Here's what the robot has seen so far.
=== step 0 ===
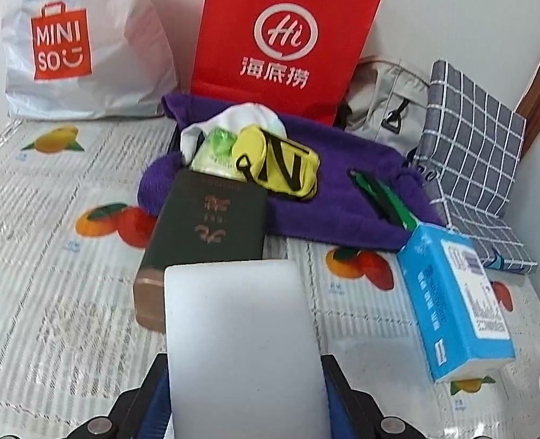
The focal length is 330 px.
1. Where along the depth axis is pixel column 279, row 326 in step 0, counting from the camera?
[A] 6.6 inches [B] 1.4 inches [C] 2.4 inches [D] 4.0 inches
D
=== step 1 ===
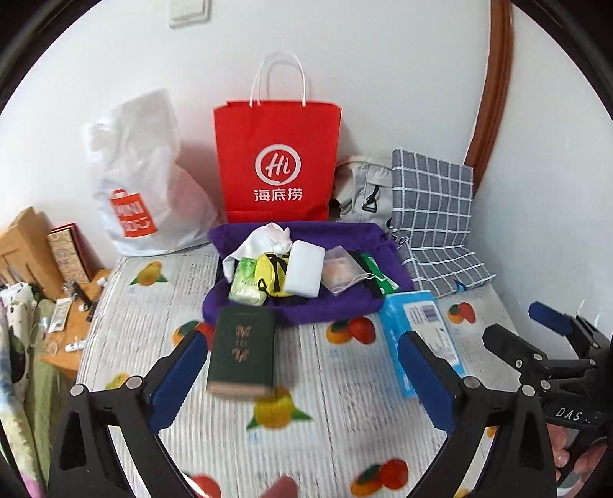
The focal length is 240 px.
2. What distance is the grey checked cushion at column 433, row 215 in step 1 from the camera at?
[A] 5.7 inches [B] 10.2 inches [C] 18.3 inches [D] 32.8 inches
C
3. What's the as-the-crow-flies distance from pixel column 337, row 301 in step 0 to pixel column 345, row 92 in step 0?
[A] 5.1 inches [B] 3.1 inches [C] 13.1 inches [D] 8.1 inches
C
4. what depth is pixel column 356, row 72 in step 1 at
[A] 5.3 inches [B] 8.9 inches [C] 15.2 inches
C
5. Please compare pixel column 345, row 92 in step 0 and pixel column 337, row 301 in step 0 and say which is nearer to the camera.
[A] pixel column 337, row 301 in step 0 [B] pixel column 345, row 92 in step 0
A
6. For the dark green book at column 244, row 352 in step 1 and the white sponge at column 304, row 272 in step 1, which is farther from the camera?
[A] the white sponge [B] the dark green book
A
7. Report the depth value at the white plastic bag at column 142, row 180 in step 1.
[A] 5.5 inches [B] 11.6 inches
B
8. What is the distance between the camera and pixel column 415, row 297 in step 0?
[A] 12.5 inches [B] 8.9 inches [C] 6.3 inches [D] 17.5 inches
A
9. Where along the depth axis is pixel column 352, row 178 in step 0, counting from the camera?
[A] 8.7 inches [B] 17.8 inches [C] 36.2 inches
B
